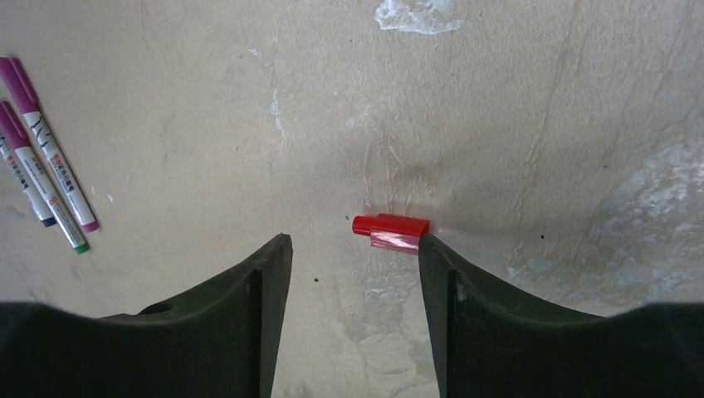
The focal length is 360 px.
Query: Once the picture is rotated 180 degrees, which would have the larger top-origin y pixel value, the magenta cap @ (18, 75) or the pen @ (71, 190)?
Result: the magenta cap
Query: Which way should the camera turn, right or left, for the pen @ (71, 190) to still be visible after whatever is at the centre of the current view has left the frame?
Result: left
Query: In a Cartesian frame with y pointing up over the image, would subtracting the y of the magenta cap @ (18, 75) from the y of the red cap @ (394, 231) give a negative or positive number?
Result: negative
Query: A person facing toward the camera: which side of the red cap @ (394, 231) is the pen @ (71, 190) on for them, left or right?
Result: right
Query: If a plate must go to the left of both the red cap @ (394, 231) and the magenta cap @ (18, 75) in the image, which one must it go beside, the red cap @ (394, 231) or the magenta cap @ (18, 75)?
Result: the magenta cap
